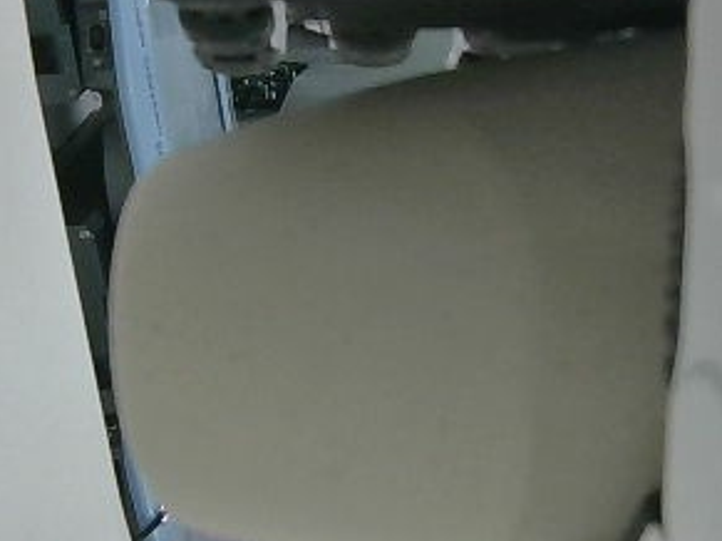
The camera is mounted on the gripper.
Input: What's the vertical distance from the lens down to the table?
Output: 19.3 cm
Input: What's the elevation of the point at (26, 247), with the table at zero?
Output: 0.0 cm
